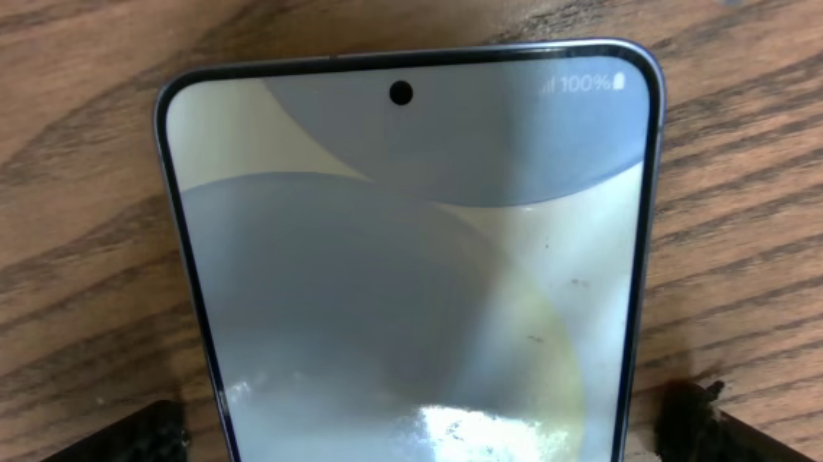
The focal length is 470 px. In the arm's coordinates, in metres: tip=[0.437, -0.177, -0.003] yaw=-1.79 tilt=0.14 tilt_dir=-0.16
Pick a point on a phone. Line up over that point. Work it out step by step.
Phone: at (412, 188)
Going straight down, the gripper lands at: (406, 426)
Offset right in the image: about 0.000 m
Offset up in the image: about 0.049 m
Image right, in the arm's axes = (cos(yaw), sin(yaw)) = (cos(-1.79), sin(-1.79)) = (-0.217, -0.976)
Image up, in the arm's axes = (-sin(yaw), cos(yaw)) = (0.976, -0.217)
Move = offset right * image right + offset up * image up = 0.000 * (-0.217, -0.976) + 0.049 * (0.976, -0.217) = (0.048, -0.011) m
Goal = tip + move = (0.437, -0.177) + (0.048, -0.011) = (0.485, -0.188) m
Length of the move = sqrt(0.048^2 + (-0.011)^2) = 0.049 m
Already lined up (within 0.02 m)? 0.049 >= 0.02, so no
